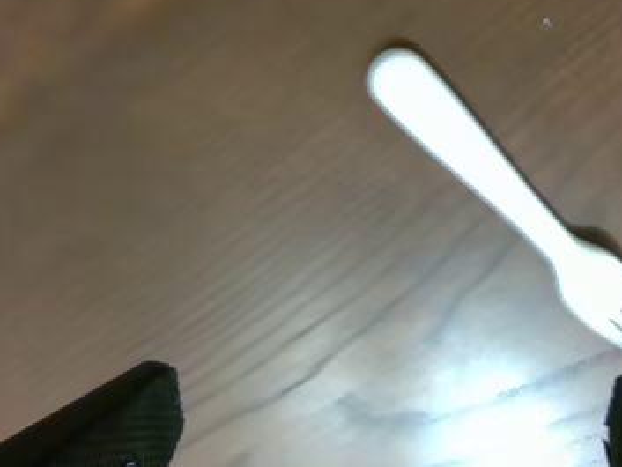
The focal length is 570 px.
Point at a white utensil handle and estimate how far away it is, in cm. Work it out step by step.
Pixel: (407, 88)
Edges: (377, 58), (570, 251)
Apparent size = √((570 − 377)² + (251 − 58)²) = 273 px
True size ≈ 10.8 cm
Depth = focal length × true size / apparent size = 570 × 10.8 / 273 = 22.5 cm
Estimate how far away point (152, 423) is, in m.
0.09
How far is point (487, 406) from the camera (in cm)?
25.6
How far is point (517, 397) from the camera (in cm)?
25.4
